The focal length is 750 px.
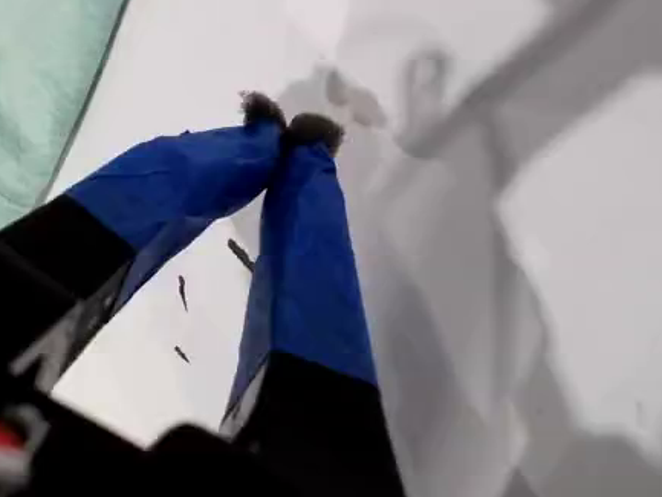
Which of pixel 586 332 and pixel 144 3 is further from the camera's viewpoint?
pixel 144 3

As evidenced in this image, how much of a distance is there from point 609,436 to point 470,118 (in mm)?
66

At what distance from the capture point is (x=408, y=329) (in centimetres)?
16.7

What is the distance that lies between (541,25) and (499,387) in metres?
0.07

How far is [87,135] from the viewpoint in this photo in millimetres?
215

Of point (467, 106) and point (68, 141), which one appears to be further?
point (68, 141)

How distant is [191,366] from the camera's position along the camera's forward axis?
0.668ft

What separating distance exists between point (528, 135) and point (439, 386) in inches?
2.23

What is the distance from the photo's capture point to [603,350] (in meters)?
0.15

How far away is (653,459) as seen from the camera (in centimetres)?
14.6

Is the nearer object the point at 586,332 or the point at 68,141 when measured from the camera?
the point at 586,332

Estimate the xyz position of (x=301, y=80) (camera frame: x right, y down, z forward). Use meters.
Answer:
(-0.007, -0.039, 0.171)

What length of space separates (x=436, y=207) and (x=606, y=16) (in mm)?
48

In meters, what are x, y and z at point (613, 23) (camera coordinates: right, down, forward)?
(0.050, -0.040, 0.136)

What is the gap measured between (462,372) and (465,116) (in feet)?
0.17

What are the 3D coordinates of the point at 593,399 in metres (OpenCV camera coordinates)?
(0.050, 0.029, 0.150)

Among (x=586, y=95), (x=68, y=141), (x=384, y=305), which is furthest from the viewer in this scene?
(x=68, y=141)

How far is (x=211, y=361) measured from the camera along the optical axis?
199 mm

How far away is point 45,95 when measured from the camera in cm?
22.1

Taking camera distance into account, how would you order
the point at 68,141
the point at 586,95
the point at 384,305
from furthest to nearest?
the point at 68,141, the point at 384,305, the point at 586,95

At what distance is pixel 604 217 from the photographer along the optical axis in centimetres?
14.3

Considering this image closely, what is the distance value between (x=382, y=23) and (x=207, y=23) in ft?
0.16

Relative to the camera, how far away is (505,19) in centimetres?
14.6
